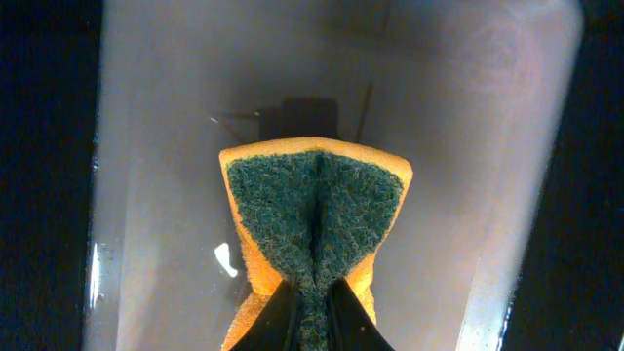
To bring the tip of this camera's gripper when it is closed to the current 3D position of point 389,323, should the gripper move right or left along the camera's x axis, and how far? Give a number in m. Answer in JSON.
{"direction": "right", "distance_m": 0.033}

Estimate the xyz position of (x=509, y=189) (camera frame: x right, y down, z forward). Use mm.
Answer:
(80, 5, 129)

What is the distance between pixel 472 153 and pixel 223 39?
10.4cm

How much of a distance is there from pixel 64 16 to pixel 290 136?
79mm

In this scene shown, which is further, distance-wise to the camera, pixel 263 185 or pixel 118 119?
pixel 118 119

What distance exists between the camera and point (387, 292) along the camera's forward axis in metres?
0.13

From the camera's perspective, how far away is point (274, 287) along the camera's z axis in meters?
0.09

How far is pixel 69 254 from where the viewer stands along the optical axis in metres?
0.11

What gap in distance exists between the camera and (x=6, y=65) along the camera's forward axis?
0.270ft

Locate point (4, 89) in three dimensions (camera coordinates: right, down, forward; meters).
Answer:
(-0.082, -0.023, 0.083)

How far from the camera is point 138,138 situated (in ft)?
0.38

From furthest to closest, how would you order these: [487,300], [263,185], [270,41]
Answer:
[487,300], [270,41], [263,185]

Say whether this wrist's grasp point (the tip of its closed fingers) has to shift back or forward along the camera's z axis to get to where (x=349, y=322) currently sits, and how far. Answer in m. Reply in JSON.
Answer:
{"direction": "back", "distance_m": 0.031}

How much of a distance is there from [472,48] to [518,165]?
5.0 cm

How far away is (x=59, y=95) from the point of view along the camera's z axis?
9.8cm

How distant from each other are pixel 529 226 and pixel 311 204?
0.10 m

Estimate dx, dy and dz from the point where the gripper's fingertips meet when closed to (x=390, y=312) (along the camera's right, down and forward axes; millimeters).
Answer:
(33, 24, 38)

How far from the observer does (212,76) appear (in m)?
0.11

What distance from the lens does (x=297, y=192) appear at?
91 millimetres

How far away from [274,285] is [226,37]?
0.09 metres

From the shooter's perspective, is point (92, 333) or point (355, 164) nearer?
point (355, 164)

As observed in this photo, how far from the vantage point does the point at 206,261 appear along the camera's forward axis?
0.12 metres

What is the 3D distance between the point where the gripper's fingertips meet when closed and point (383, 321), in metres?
0.06

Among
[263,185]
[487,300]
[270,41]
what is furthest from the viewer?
[487,300]

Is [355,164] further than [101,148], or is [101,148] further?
[101,148]

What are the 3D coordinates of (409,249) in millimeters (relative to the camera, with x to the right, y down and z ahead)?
(39, 30, 129)

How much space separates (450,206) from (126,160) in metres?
0.13
